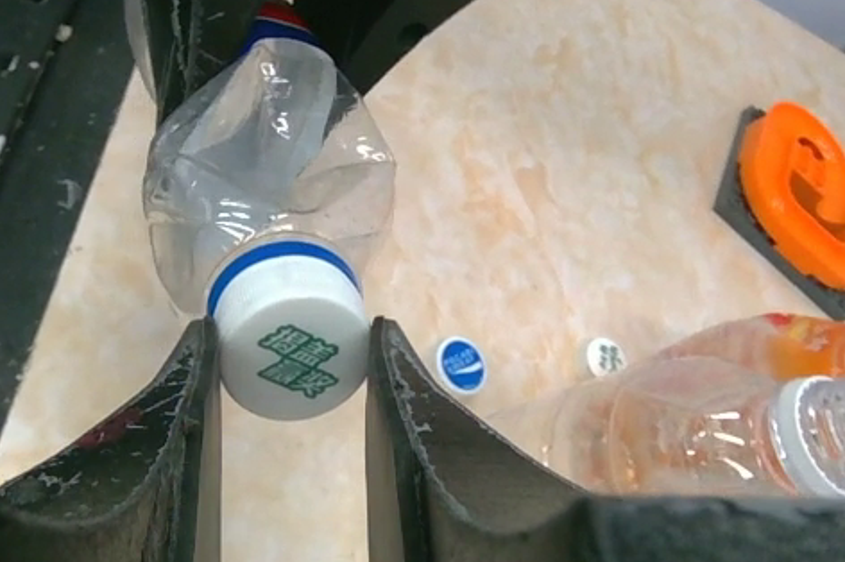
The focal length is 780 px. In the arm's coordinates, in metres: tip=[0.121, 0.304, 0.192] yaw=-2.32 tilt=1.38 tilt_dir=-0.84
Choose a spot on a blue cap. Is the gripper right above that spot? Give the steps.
Blue cap: at (460, 364)
Where the gripper would land: (302, 342)
Gap right in the image ≈ 0.162 m
Gap up in the image ≈ 0.071 m, after correcting for the viewing angle (in raw pixels, the point is below the landing spot)
Image right, in the arm's axes = (cos(yaw), sin(yaw)) = (cos(-2.32), sin(-2.32)) = (-0.681, -0.732)
Image up, in the arm's axes = (-sin(yaw), cos(yaw)) = (0.732, -0.681)
Move = gap right × image right + gap up × image up = 0.162 × (-0.681, -0.732) + 0.071 × (0.732, -0.681) = (-0.058, -0.167) m
Goal = tip + move = (0.121, 0.304) + (-0.058, -0.167) = (0.063, 0.137) m
Length of the move = √((-0.058)² + (-0.167)²) = 0.177 m
Lined up (within 0.02 m)? 0.177 ≥ 0.02, so no
